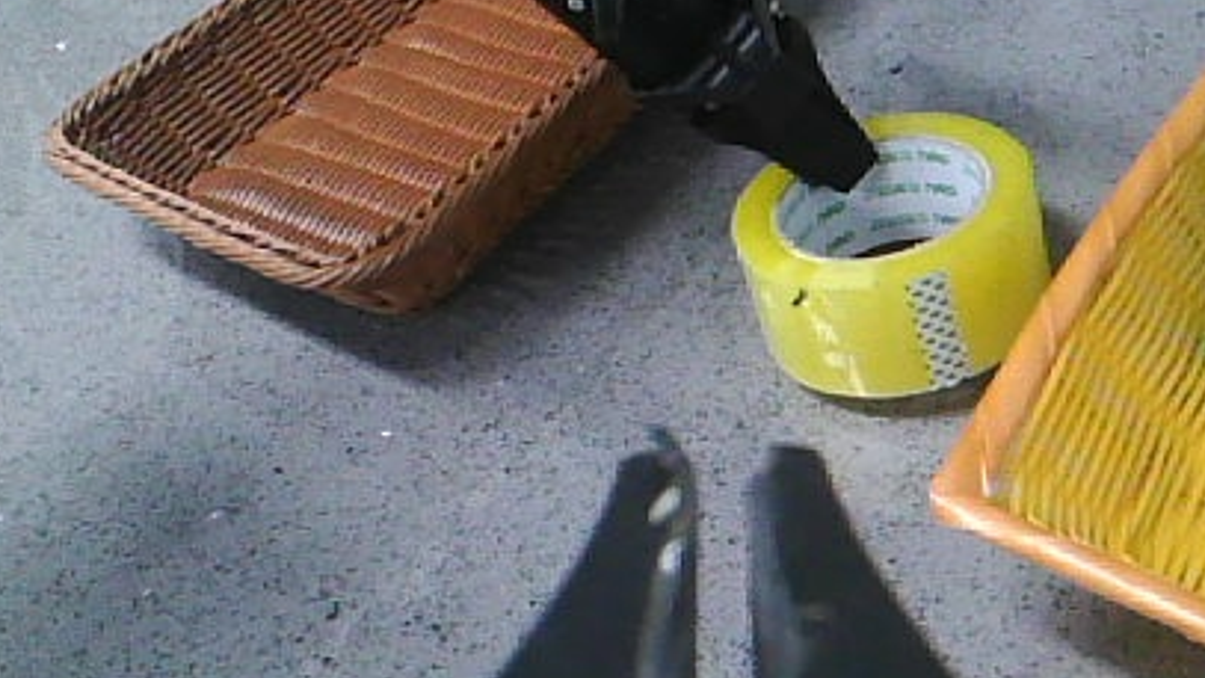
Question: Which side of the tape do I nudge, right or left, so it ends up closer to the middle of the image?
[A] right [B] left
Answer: A

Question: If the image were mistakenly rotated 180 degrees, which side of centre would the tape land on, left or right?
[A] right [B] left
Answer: B

